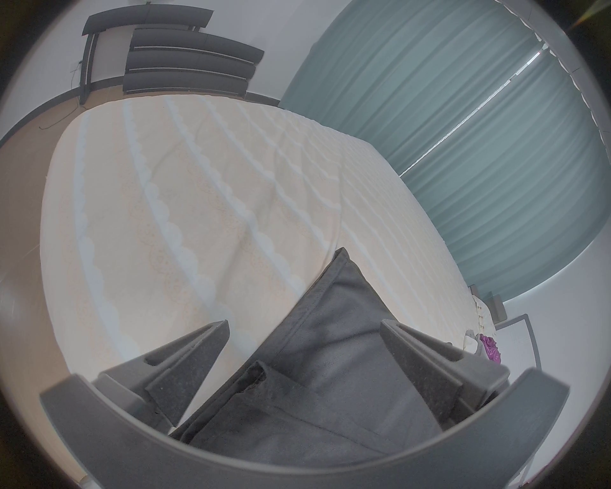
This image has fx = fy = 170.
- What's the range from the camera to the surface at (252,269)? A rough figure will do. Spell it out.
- Six inches.
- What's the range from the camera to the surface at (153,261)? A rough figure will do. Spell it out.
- Four inches.
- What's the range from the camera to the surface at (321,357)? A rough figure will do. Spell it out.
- Six inches.
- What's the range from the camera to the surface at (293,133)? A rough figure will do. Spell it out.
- Fourteen inches.
